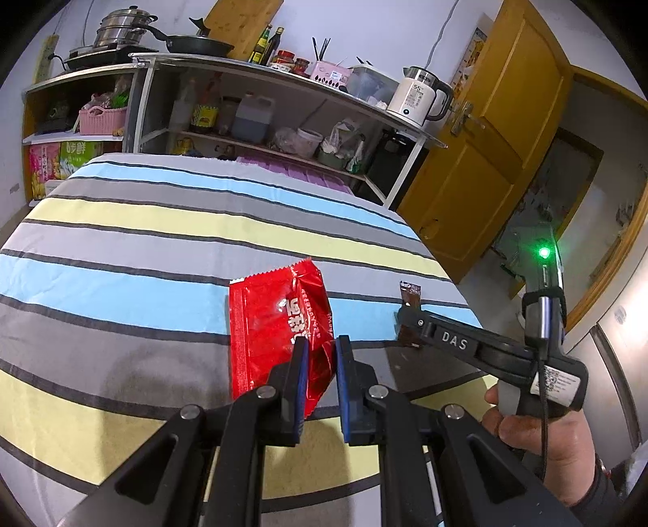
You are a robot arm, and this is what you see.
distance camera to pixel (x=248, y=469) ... 4.3 cm.
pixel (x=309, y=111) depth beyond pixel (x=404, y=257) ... 68.2 cm.
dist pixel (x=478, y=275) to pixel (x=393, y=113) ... 190.2 cm.
